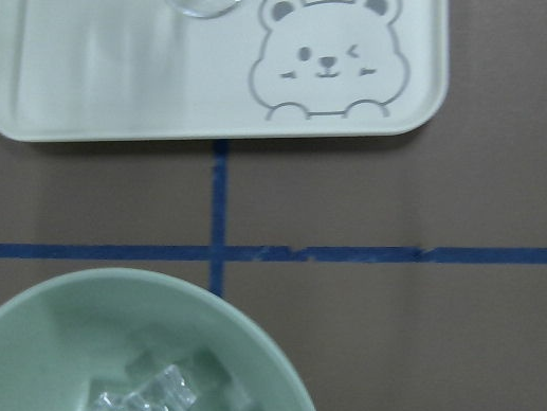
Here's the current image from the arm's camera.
Input: Order point <447, 346> and point <46, 121> by distance to the camera: which is closest?
[a] point <46, 121>
[b] point <447, 346>
Output: b
Input: Estimate depth: point <394, 320>.
[a] 300 mm
[b] 123 mm
[c] 192 mm
Output: a
Input: How much distance separates the camera from point <276, 306>?
[a] 458 mm
[b] 212 mm
[c] 312 mm
Output: c
Input: What distance separates point <447, 164> from the camera?
[a] 307 mm
[b] 594 mm
Output: a
Input: How much distance lies between point <46, 121> and point <447, 164>, point to point?
[a] 275 mm
[b] 539 mm
Output: a
Input: I want to know how far point <276, 306> is from point <297, 158>.
[a] 307 mm
[b] 143 mm
[c] 97 mm
[d] 209 mm
Output: c
